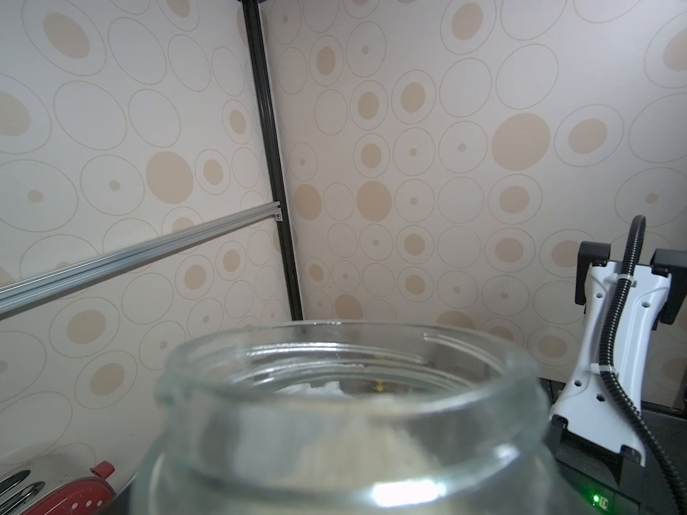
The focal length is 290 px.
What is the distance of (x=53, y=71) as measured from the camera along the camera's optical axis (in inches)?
18.71

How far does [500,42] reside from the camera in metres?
0.567

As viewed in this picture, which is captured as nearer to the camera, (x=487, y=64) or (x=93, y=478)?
(x=93, y=478)

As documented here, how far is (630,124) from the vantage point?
513mm

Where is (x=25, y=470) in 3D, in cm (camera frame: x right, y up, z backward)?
(-48.9, -30.7, -44.7)

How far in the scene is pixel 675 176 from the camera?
1.655 feet

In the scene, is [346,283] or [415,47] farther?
[346,283]

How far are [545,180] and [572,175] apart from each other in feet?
0.146

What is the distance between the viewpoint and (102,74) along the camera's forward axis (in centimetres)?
53.3

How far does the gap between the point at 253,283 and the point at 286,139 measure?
426mm

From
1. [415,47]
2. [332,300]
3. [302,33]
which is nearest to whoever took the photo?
[415,47]

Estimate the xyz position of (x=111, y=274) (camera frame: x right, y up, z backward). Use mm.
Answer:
(-454, -30, -568)

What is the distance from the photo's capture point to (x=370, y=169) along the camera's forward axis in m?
0.776

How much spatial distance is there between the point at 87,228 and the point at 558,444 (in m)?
0.741

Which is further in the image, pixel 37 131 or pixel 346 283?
pixel 346 283

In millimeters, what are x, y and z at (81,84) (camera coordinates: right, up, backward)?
(-458, 284, -507)

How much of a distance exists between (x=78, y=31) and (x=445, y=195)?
30.21 inches

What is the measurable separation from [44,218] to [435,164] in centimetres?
76.1

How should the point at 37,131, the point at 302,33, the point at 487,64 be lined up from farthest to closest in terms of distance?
the point at 302,33, the point at 487,64, the point at 37,131

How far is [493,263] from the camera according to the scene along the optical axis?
0.695 m

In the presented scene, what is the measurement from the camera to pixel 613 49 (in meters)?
0.497

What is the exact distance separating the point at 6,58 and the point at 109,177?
18.9cm

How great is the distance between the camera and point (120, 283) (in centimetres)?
58.1
